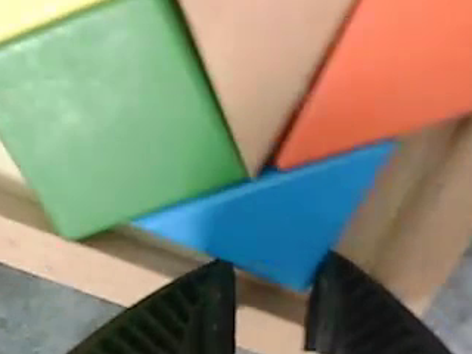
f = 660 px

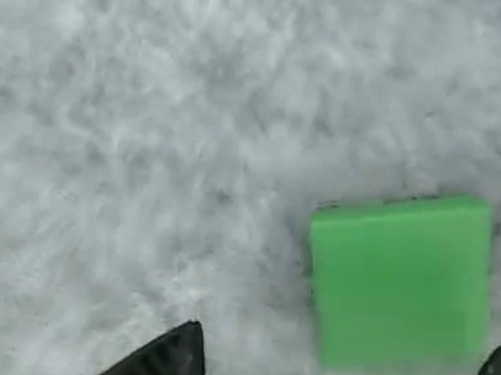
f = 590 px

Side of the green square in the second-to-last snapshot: left.
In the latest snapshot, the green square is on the right.
